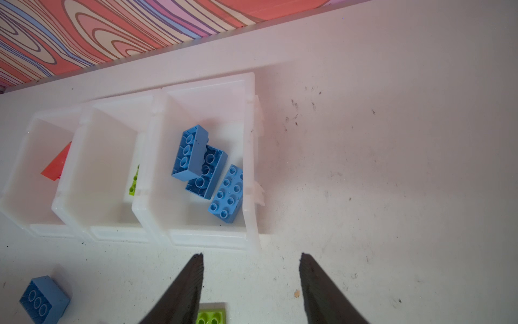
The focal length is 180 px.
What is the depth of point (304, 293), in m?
0.09
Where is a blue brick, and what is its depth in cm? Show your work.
Pixel: (200, 186)
Edge pixels: (197, 194), (216, 149)
Apparent span = sqrt((216 - 197)^2 + (194 - 149)^2) = 49 px
True span: about 6.3 cm
Depth = focal length * true span / apparent span = 180 * 6.3 / 49 = 23.1 cm
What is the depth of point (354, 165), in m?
0.22
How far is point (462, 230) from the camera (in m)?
0.18
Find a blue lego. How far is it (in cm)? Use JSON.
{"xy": [44, 300], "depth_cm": 25.6}
